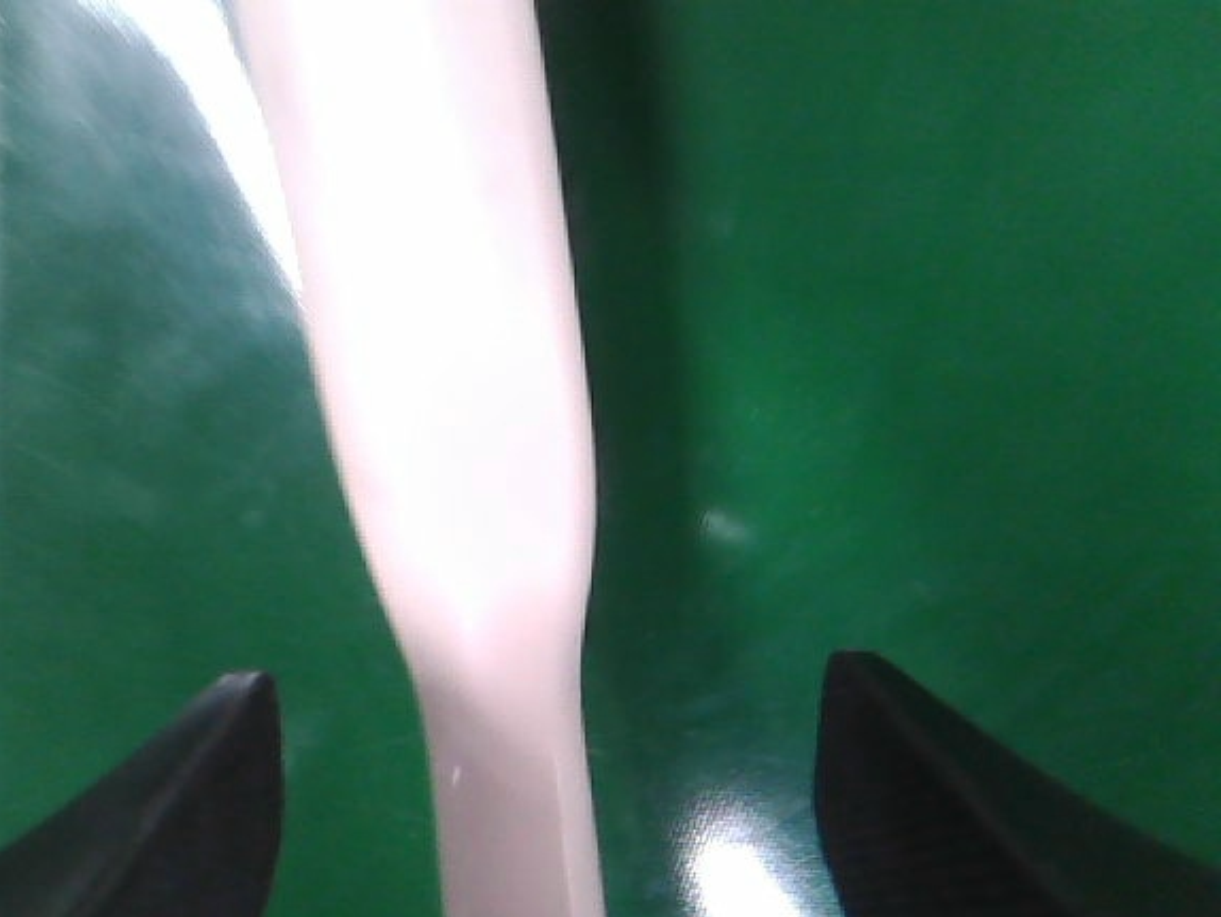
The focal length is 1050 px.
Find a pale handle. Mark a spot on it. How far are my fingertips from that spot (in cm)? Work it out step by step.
Where the fingertips would meet: at (543, 740), depth: about 12.0 cm
Pale handle: at (405, 107), depth: about 14.3 cm
Ahead = object depth - fingertip depth = 14.3 - 12.0 = 2.3 cm
Right of the fingertips: about -1.9 cm
Down from the fingertips: about -8.0 cm
Total distance = sqrt(ahead^2 + right^2 + down^2) = sqrt(2.3^2 + (-1.9)^2 + (-8.0)^2) = 8.5 cm
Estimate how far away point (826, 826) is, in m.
0.12
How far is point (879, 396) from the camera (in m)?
0.21
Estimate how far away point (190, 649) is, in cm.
22.5
